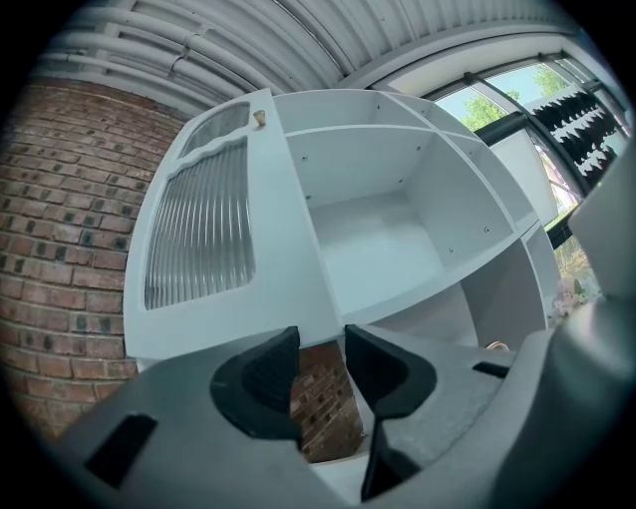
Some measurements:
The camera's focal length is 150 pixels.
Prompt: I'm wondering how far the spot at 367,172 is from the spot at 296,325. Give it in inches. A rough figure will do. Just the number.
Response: 17

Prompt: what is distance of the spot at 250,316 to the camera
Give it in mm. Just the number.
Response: 107

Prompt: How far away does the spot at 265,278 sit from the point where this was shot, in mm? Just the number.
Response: 114

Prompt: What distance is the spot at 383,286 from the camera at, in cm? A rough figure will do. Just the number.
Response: 39

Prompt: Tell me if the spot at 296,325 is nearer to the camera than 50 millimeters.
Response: nope

